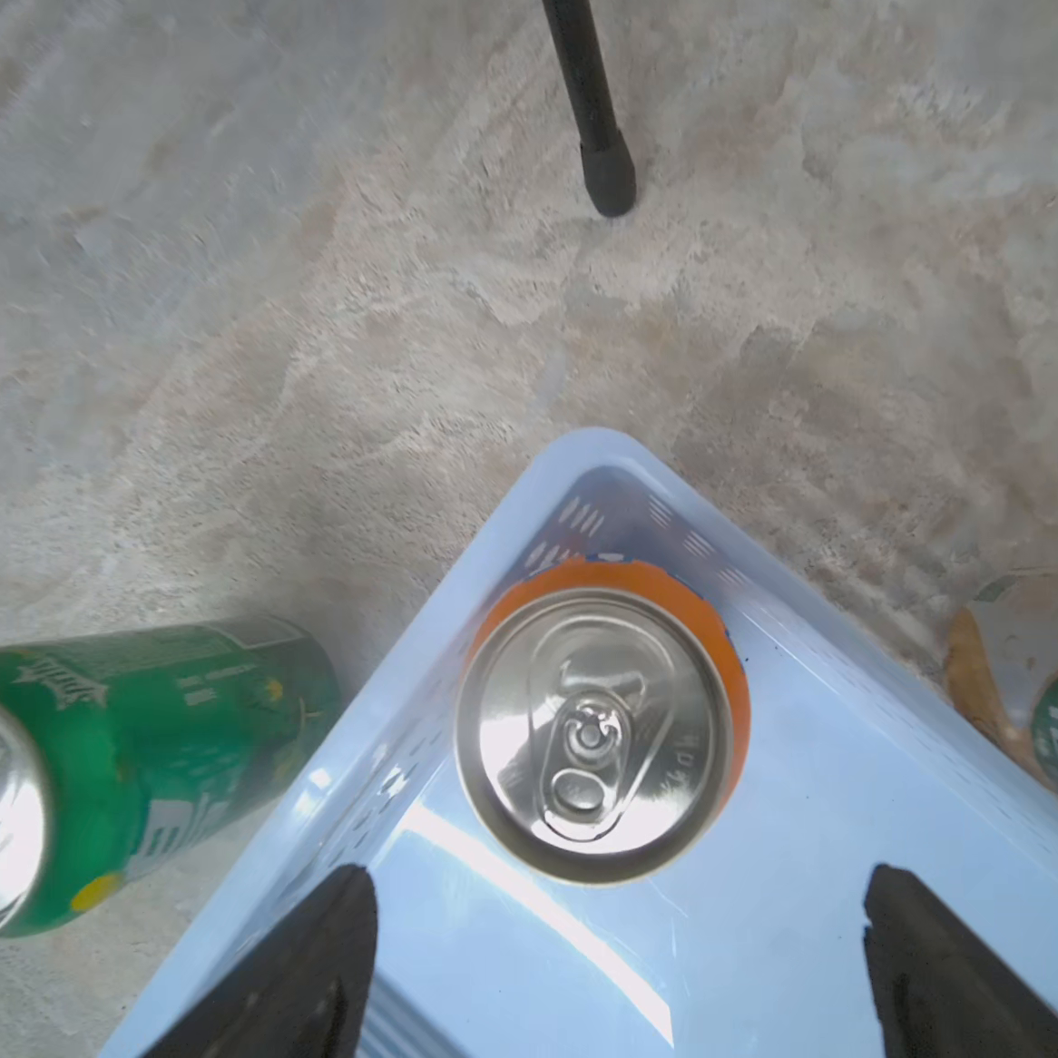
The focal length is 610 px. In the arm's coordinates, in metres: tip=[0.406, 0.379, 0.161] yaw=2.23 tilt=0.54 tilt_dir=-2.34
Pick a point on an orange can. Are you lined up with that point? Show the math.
Orange can: pixel (592, 731)
Going straight down, the gripper lands at: (635, 825)
Gap right in the image ≈ -0.009 m
Gap up in the image ≈ 0.017 m
Image right, in the arm's axes = (cos(yaw), sin(yaw)) = (cos(2.23), sin(2.23)) = (-0.612, 0.790)
Image up, in the arm's axes = (-sin(yaw), cos(yaw)) = (-0.790, -0.612)
Move = gap right × image right + gap up × image up = -0.009 × (-0.612, 0.790) + 0.017 × (-0.790, -0.612) = (-0.008, -0.018) m
New position = tip + move = (0.406, 0.379) + (-0.008, -0.018) = (0.398, 0.361) m
Distance to move = √((-0.008)² + (-0.018)²) = 0.01970 m
Lined up (within 0.02 m)? 0.01970 < 0.02, so yes
